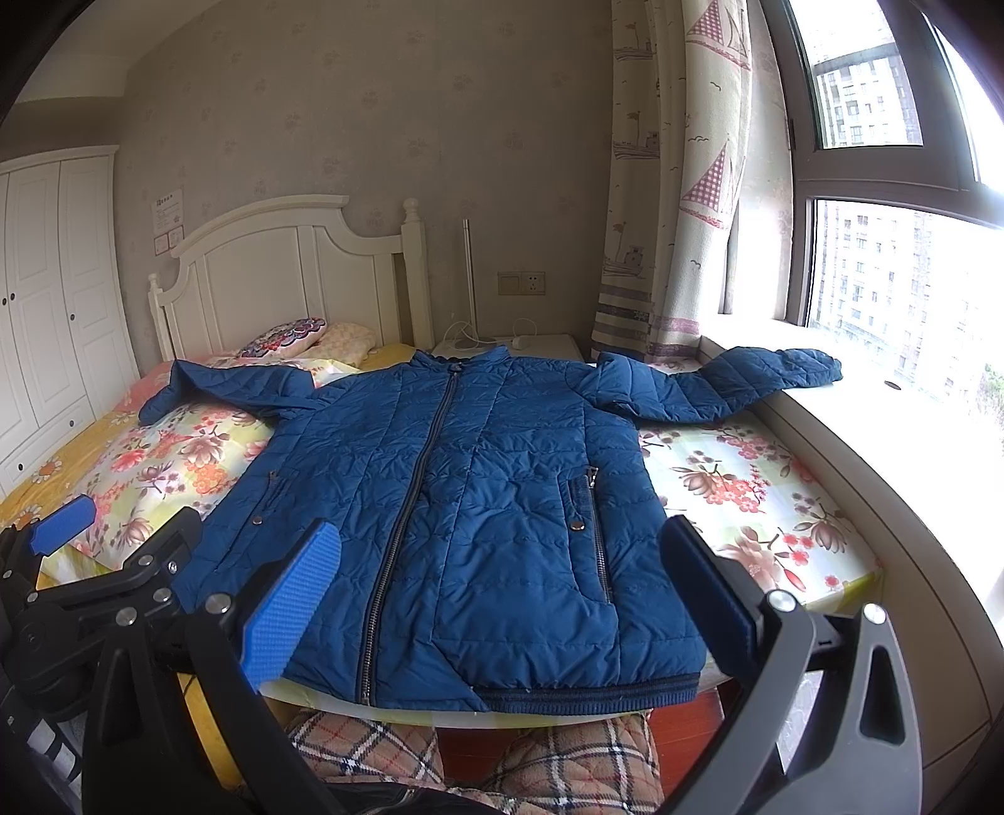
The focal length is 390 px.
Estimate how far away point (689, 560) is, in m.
0.089
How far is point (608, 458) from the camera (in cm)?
43.7
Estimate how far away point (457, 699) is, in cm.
21.8
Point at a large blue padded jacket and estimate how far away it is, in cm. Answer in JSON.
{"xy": [486, 491], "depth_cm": 39.6}
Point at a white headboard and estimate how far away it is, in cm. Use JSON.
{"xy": [273, 261], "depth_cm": 133.2}
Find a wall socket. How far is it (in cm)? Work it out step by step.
Position in the image: (510, 281)
Edges: (497, 283), (545, 283)
Apparent span = 545 − 497 = 48 px
Actual span ≈ 17.9 cm
Distance from the camera = focal length × actual span / apparent span = 390 × 17.9 / 48 = 145.4 cm
